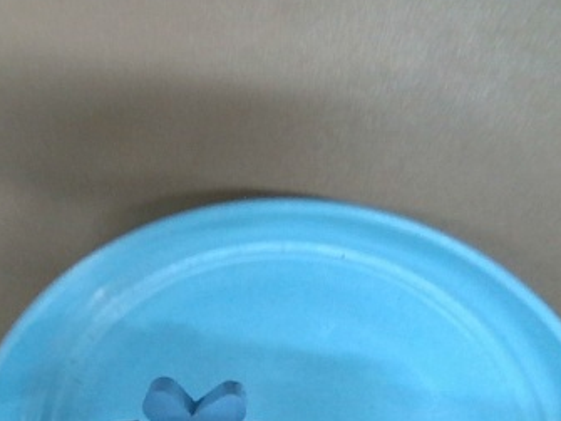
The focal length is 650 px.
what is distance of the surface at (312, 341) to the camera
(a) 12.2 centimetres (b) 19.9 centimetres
b
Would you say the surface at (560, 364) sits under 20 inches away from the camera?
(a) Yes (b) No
a
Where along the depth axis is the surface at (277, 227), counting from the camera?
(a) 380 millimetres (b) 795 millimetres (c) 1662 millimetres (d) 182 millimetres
d
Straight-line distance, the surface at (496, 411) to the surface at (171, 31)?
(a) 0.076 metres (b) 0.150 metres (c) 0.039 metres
b
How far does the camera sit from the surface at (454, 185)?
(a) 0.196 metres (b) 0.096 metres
a
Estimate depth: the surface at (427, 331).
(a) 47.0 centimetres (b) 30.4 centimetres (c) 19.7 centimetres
c
